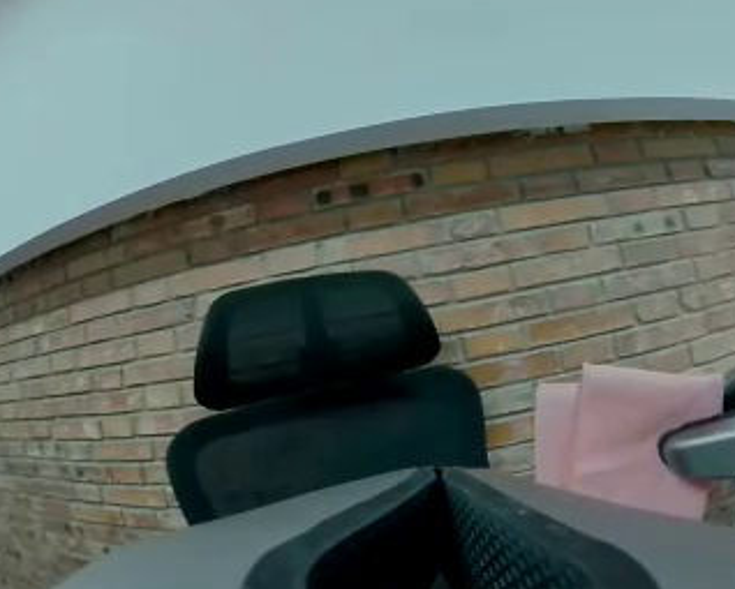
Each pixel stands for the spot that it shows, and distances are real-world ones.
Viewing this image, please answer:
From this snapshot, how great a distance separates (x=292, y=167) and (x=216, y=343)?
390mm

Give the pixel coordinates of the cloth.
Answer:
(618, 435)

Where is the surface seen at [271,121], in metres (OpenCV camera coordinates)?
(-0.184, -0.318, 0.613)

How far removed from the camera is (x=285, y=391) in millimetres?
542

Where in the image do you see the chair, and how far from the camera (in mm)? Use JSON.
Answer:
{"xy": [329, 409], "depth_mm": 603}

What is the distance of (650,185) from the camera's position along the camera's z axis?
60.7 centimetres

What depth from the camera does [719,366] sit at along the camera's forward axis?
0.549m

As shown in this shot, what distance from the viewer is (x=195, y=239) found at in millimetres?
782

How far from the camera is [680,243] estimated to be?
0.588 m

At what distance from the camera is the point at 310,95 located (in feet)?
1.982

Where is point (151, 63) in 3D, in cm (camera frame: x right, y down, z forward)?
(-52.7, -53.4, 69.7)

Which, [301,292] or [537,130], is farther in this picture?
[537,130]

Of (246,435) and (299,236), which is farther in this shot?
(299,236)

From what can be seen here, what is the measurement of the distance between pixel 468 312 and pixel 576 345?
239mm

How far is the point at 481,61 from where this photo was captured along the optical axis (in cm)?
55.7

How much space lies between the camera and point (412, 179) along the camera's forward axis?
0.698 metres

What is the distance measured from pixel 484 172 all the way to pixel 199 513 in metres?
0.827

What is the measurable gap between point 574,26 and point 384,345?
2.449 ft
